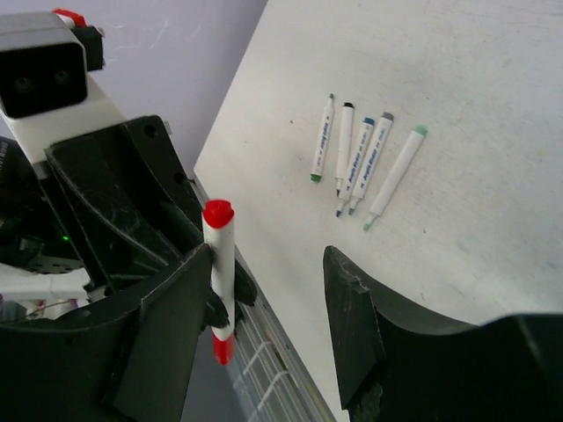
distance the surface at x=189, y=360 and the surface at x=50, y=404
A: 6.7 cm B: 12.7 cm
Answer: A
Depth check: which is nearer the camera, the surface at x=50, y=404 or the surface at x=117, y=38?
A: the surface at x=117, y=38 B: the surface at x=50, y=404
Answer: B
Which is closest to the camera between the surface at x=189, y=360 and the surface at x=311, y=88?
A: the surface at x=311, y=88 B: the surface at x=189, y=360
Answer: B
